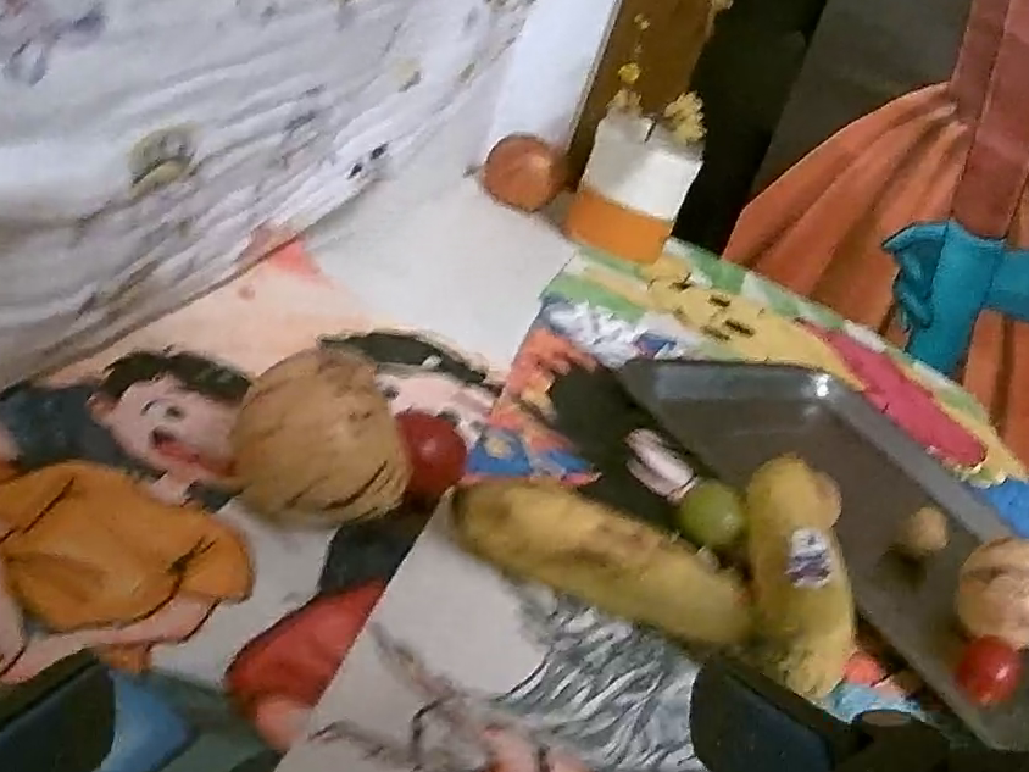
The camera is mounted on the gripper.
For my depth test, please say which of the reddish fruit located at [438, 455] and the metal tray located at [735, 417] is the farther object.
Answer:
the metal tray
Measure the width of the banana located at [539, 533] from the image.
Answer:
0.030 meters
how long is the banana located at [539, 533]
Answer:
0.101 meters
